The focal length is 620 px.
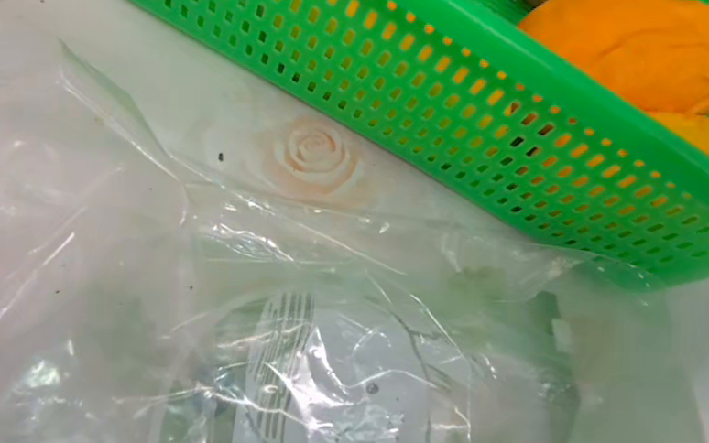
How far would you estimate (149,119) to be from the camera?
0.792 feet

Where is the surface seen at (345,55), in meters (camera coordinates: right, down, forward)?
(-0.004, -0.058, 0.233)

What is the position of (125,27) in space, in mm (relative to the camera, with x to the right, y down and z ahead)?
(-96, -76, 256)

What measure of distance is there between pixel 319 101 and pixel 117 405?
0.454ft

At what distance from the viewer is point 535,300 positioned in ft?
0.903

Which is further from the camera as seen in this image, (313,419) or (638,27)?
(638,27)

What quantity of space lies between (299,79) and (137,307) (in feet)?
0.354

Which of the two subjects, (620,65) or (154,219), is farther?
(620,65)

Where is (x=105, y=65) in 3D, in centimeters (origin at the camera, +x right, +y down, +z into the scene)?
(-10.0, -5.8, 24.4)

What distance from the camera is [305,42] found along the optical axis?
0.234 m

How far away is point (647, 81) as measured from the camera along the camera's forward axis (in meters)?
0.302

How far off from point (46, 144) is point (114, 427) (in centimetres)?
9.9

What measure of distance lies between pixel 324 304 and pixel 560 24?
0.176 meters

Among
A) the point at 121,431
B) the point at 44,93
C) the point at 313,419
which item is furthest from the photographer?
the point at 44,93

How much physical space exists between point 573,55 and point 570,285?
3.93 inches

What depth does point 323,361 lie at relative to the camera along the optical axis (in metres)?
0.217

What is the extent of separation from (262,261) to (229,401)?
0.172 ft

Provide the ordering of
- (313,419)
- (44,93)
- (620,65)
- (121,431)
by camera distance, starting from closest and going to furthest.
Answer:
(121,431) < (313,419) < (44,93) < (620,65)

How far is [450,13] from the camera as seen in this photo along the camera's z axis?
0.610 ft

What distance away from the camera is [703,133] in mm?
292

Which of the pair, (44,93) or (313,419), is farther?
(44,93)

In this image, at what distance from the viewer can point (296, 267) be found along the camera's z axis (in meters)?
0.236

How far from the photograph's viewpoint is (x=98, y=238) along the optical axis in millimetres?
209
